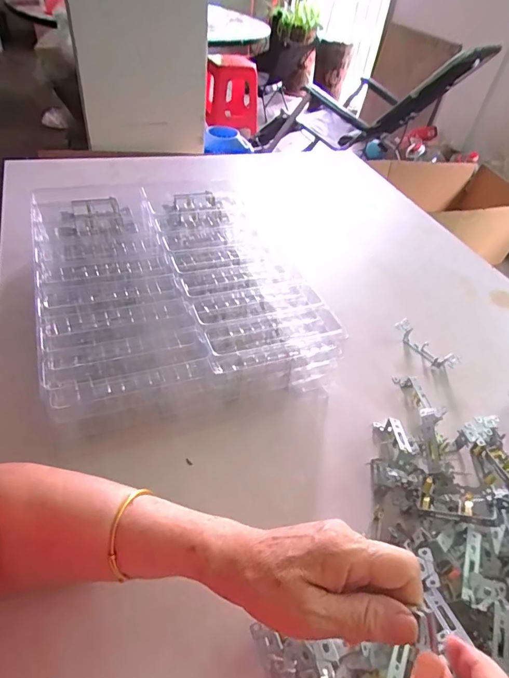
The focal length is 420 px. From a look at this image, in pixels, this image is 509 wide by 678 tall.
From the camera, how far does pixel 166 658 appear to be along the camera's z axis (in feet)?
1.16

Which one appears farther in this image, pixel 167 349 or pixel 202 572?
pixel 167 349

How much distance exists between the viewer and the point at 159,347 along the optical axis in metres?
0.48

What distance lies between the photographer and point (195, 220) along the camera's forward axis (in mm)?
702

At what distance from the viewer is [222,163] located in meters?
1.12

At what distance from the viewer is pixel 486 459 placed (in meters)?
0.51

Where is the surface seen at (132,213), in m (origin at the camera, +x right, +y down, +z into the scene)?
(-0.202, -0.208, 0.688)

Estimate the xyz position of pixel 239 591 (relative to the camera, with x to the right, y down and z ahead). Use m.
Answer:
(-0.010, 0.166, 0.274)

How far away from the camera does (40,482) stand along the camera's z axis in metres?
0.34

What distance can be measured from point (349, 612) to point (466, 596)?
18.5 centimetres

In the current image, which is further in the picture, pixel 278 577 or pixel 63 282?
pixel 63 282

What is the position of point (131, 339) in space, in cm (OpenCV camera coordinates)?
(-13.9, 0.1, 46.8)

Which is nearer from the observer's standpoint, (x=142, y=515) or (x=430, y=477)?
(x=142, y=515)

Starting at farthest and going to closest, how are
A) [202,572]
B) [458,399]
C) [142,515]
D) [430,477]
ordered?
1. [458,399]
2. [430,477]
3. [142,515]
4. [202,572]

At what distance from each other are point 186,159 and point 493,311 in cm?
79.7

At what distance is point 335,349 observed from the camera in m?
0.52

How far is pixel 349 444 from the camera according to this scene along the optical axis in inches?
20.31

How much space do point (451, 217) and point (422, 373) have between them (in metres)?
1.62

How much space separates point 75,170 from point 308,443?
0.82m

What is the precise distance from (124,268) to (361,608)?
0.48m

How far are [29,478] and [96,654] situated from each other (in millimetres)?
163

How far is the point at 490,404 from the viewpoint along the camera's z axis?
586mm

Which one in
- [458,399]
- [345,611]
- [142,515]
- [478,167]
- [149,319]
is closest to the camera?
[345,611]
